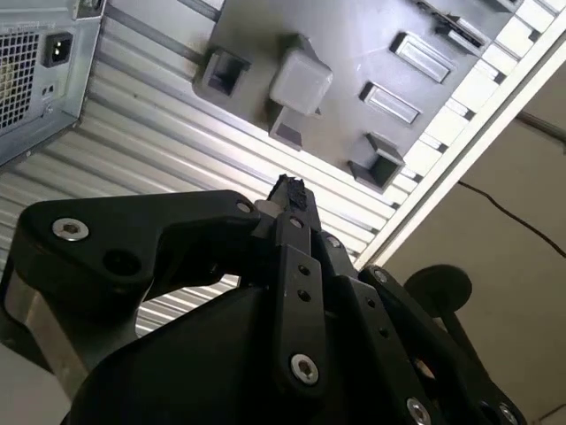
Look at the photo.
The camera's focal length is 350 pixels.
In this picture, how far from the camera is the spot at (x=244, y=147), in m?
0.36 m

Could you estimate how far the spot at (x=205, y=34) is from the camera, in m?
0.30 m

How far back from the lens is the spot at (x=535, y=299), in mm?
1639 mm

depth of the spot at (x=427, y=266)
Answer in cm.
152 cm

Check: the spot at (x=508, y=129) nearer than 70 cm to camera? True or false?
False

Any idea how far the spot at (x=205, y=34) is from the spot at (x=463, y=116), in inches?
10 in

